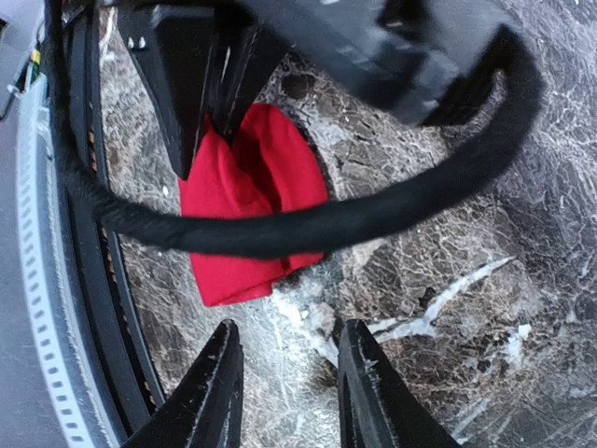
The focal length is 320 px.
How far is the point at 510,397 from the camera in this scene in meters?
0.10

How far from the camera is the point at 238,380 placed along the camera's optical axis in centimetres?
7.8

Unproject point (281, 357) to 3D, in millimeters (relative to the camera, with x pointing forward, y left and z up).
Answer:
(133, 3, -58)

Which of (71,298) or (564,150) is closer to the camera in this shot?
(564,150)

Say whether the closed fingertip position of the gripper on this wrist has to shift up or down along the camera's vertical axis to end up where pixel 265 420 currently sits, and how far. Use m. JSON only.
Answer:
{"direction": "down", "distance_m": 0.061}

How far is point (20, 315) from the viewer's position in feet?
0.64

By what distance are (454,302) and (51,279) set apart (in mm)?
246

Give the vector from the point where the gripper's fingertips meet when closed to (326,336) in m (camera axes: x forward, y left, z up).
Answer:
(0.048, -0.014, -0.017)

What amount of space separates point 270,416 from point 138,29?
6.55 inches

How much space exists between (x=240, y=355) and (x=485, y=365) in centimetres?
10.0

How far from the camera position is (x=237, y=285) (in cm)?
11.6

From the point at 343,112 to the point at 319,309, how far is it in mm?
88

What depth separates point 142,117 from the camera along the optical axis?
0.586 feet

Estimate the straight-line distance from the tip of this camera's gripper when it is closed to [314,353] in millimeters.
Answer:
55

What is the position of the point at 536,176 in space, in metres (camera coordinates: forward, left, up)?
(0.109, -0.107, 0.021)

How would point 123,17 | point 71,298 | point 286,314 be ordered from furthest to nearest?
point 71,298, point 286,314, point 123,17

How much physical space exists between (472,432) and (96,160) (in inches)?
10.35

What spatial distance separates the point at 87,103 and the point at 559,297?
0.32 m

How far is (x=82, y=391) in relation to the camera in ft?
0.53

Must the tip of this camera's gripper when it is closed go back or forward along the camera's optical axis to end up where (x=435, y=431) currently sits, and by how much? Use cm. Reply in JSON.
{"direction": "back", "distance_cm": 4.1}

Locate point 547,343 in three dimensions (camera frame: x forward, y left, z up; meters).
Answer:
(0.098, -0.109, -0.050)

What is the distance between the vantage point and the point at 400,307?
0.396 ft

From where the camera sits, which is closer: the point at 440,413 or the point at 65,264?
the point at 440,413

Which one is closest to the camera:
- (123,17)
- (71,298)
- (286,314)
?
(123,17)

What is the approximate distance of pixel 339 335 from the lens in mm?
127

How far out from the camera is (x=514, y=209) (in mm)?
111

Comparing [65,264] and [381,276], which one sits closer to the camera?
[381,276]
